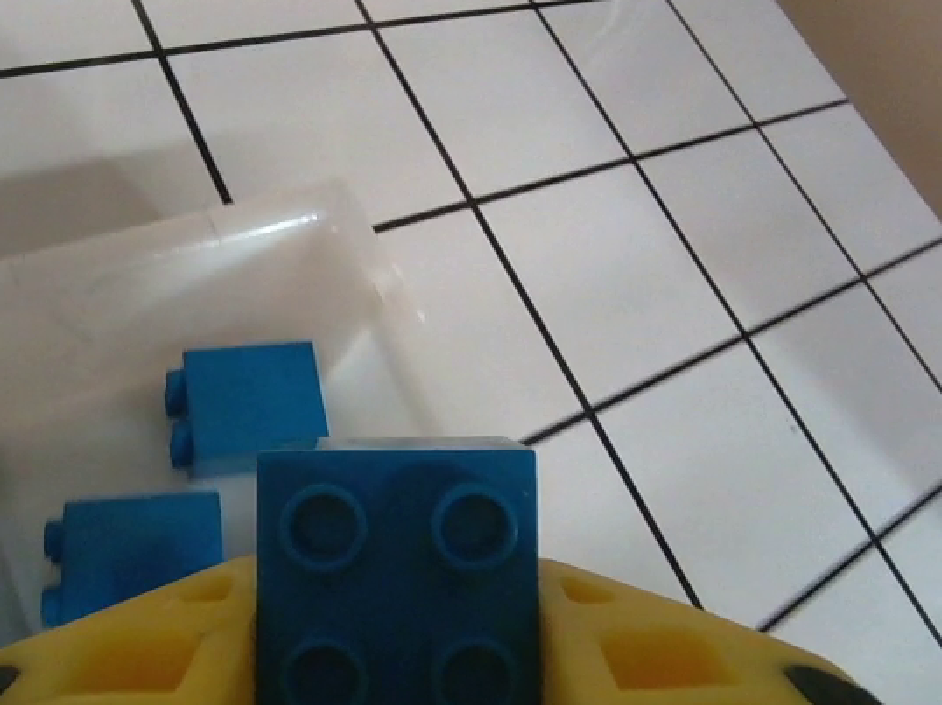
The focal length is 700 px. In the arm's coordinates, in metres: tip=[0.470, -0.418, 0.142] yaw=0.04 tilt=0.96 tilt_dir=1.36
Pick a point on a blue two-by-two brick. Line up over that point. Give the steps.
Blue two-by-two brick: at (400, 590)
Where the gripper would land: (388, 593)
Error right in the picture ≈ -0.003 m
Error up in the picture ≈ -0.001 m
Picture right, in the arm's axes = (cos(yaw), sin(yaw)) = (cos(0.04), sin(0.04)) = (0.999, 0.040)
Picture up, in the arm's axes = (-sin(yaw), cos(yaw)) = (-0.040, 0.999)
Move = error right × picture right + error up × picture up = -0.003 × (0.999, 0.040) + (-0.001) × (-0.040, 0.999) = (-0.003, -0.001) m
Goal = tip + move = (0.470, -0.418) + (-0.003, -0.001) = (0.467, -0.419) m
Length of the move = √((-0.003)² + (-0.001)²) = 0.003 m
Already lined up (within 0.02 m)? 0.003 < 0.02, so yes
